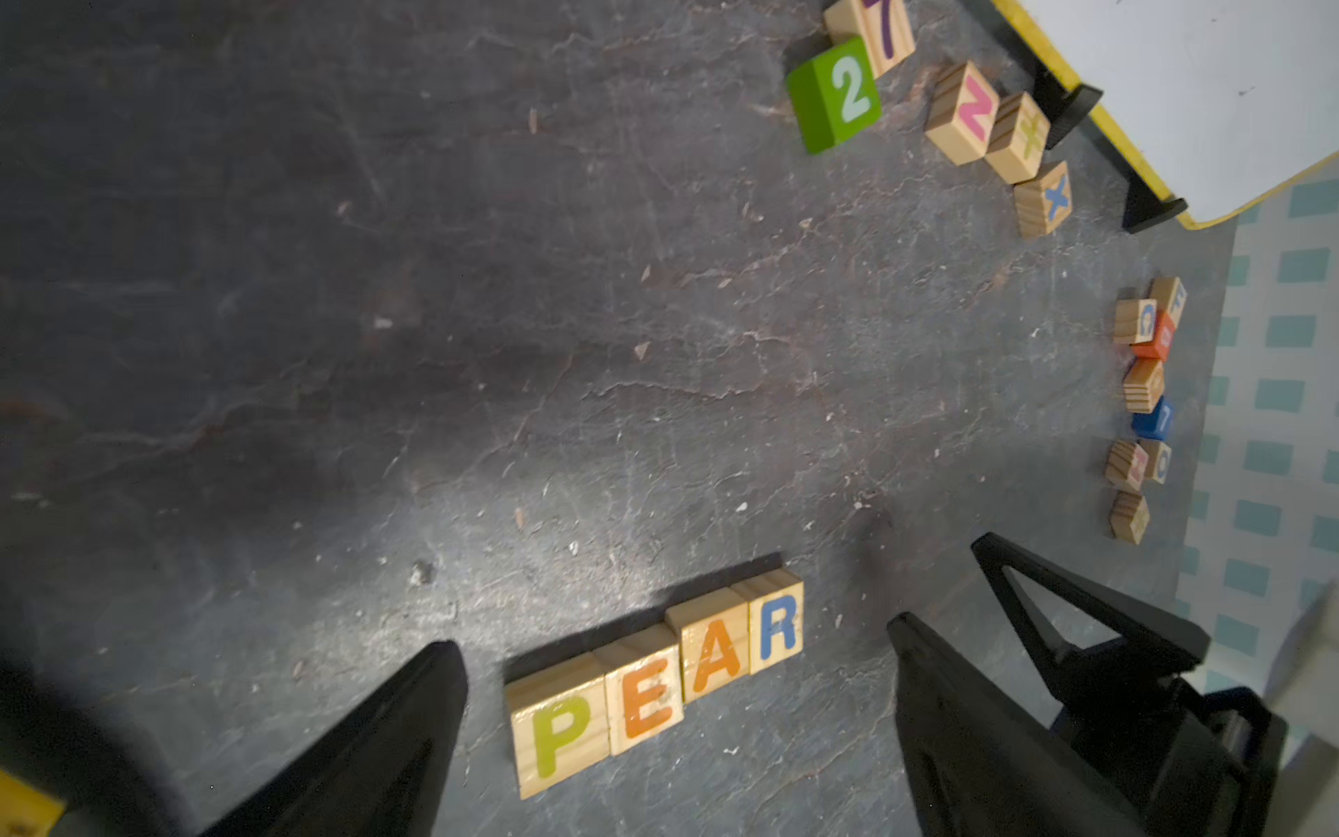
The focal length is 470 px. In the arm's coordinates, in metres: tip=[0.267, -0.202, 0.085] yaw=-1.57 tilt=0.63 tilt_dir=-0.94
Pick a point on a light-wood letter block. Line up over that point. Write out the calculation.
Light-wood letter block: at (708, 623)
Where the gripper would land: (564, 543)
Offset right in the image ≈ 0.049 m
Offset up in the image ≈ -0.034 m
Image right, in the arm's axes = (cos(yaw), sin(yaw)) = (cos(-1.57), sin(-1.57)) = (0.001, -1.000)
Image up, in the arm's axes = (-sin(yaw), cos(yaw)) = (1.000, 0.001)
Move = offset right × image right + offset up × image up = 0.049 × (0.001, -1.000) + (-0.034) × (1.000, 0.001) = (-0.034, -0.049) m
Target = tip + move = (0.267, -0.202) + (-0.034, -0.049) = (0.233, -0.251) m
Length of the move = √((-0.034)² + (-0.049)²) = 0.060 m
Already lined up (within 0.02 m)? 0.060 ≥ 0.02, so no
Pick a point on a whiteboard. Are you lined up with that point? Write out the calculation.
Whiteboard: at (1215, 77)
Where the gripper would land: (564, 543)
Offset right in the image ≈ 0.338 m
Offset up in the image ≈ 0.195 m
Image right, in the arm's axes = (cos(yaw), sin(yaw)) = (cos(-1.57), sin(-1.57)) = (0.001, -1.000)
Image up, in the arm's axes = (-sin(yaw), cos(yaw)) = (1.000, 0.001)
Move = offset right × image right + offset up × image up = 0.338 × (0.001, -1.000) + 0.195 × (1.000, 0.001) = (0.195, -0.338) m
Target = tip + move = (0.267, -0.202) + (0.195, -0.338) = (0.462, -0.540) m
Length of the move = √(0.195² + (-0.338)²) = 0.390 m
Lined up (within 0.02 m)? 0.390 ≥ 0.02, so no
